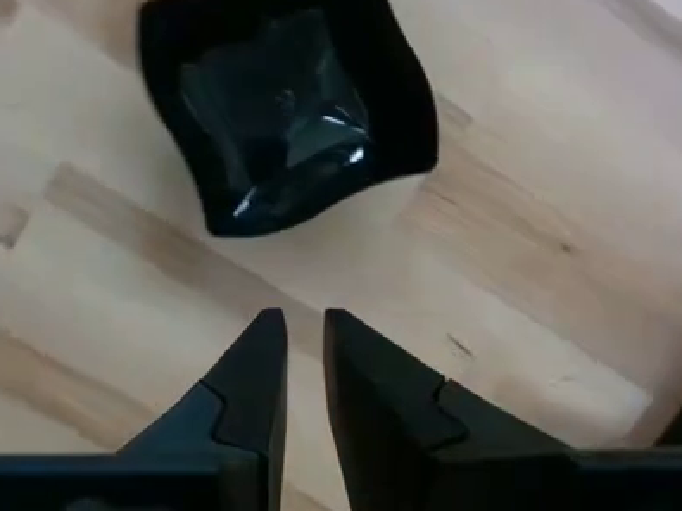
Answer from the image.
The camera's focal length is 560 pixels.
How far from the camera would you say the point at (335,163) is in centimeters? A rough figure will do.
21 cm, roughly.
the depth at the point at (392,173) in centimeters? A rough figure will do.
Its depth is about 20 cm.
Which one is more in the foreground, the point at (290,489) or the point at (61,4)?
The point at (61,4) is the nearer one.
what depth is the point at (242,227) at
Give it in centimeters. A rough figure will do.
The point at (242,227) sits about 19 cm away.
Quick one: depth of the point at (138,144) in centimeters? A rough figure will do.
22 cm or so.
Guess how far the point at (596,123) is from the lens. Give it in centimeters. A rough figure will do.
It's about 24 cm away.
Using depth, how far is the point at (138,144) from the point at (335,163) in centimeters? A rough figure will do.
Around 8 cm.
